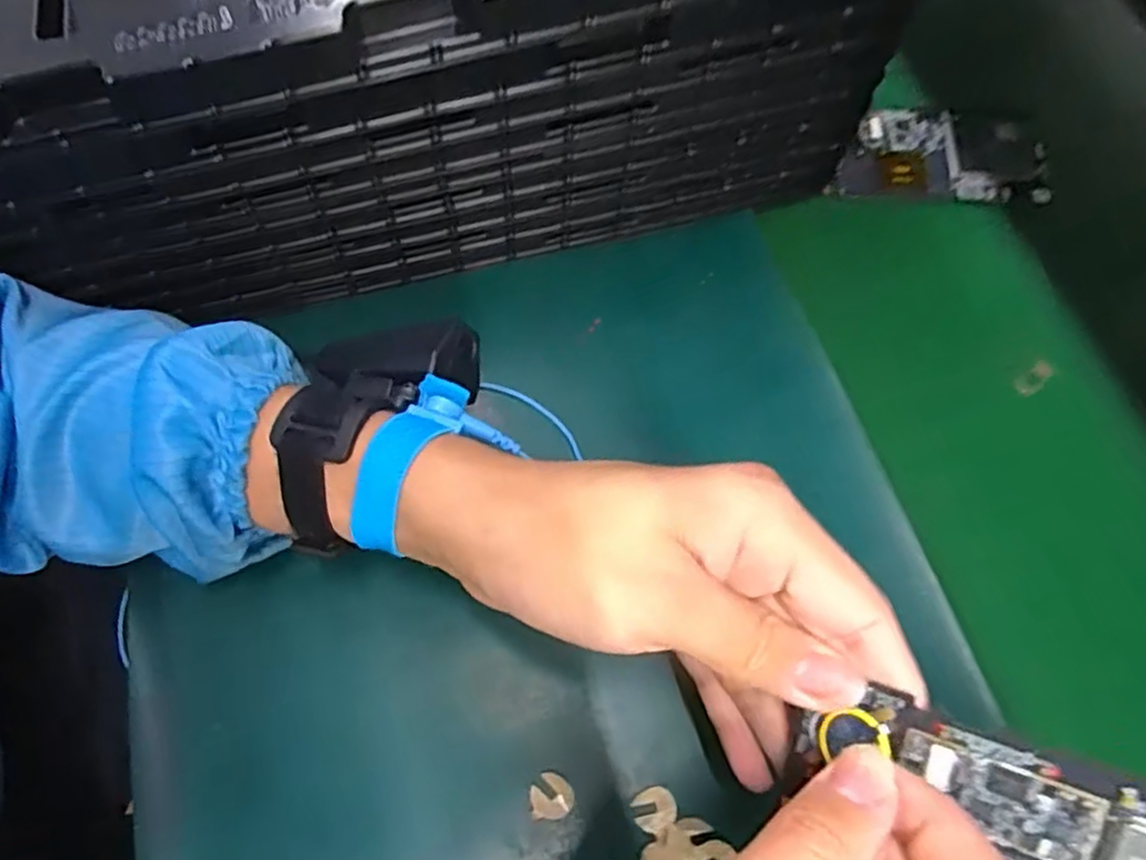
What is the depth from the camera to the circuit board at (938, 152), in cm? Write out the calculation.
Edges: (830, 181), (1051, 192)
Physical span across the line of sight: about 12.5 cm
Span in pixels = sqrt((1051 - 830)^2 + (192 - 181)^2) = 221 px
Focal length: about 720 px
Depth = focal length * physical span / span in pixels = 720 * 12.5 / 221 = 40.7 cm
